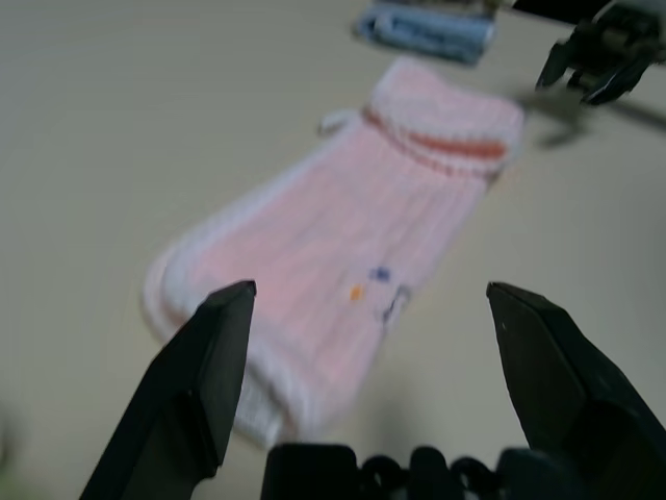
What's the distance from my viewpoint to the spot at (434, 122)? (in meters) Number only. 0.323
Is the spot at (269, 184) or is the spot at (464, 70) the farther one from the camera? spot at (464, 70)
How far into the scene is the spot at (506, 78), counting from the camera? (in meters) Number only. 0.484
